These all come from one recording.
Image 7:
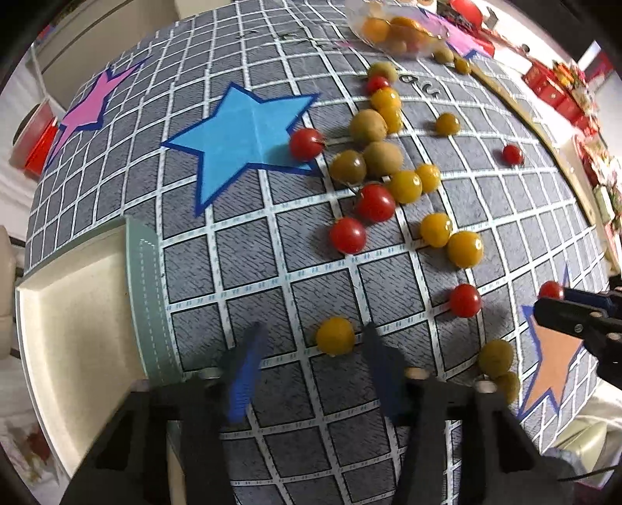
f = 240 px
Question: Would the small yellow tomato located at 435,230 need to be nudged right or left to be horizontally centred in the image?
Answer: left

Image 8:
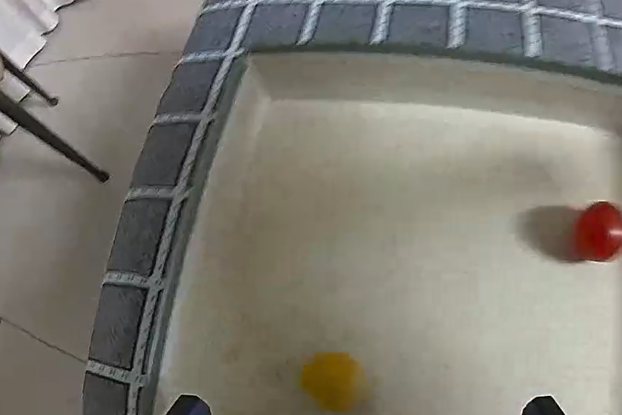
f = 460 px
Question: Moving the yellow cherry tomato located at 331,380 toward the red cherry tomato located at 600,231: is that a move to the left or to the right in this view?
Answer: right

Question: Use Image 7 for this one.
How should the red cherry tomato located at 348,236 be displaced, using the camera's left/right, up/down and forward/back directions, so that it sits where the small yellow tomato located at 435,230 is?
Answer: right 5.2 cm, then up 0.5 cm, then forward 0.3 cm

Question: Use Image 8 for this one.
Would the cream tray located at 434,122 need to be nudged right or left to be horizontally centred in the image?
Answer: left

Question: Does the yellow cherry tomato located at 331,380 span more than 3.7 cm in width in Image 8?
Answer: no

